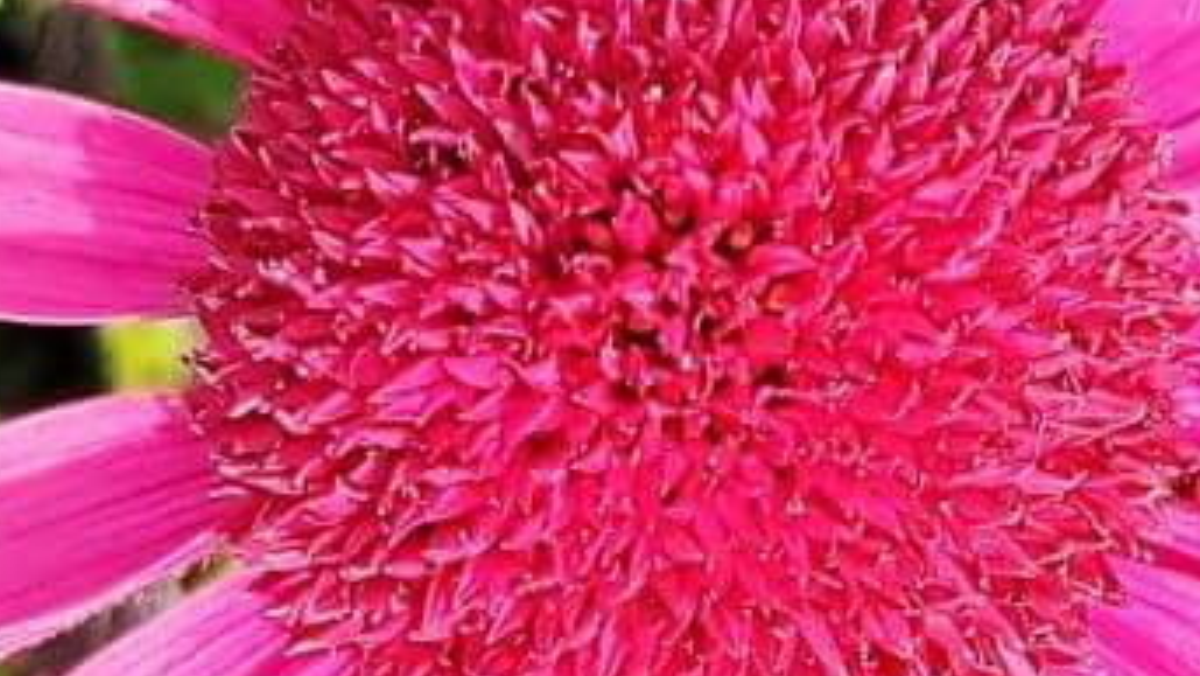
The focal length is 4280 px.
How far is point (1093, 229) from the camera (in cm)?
18.2
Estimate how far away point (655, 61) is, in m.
0.175
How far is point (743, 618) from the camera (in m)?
0.176
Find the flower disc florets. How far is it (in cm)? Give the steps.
Position in the image: (690, 327)
Endpoints: (243, 558), (1131, 96)
Size in pixels = sqrt((1131 - 243)^2 + (558 - 96)^2) = 1001 px
Real size: about 4.1 cm
Distance = focal length * real size / size in pixels = 4280 * 4.1 / 1001 = 17.5 cm
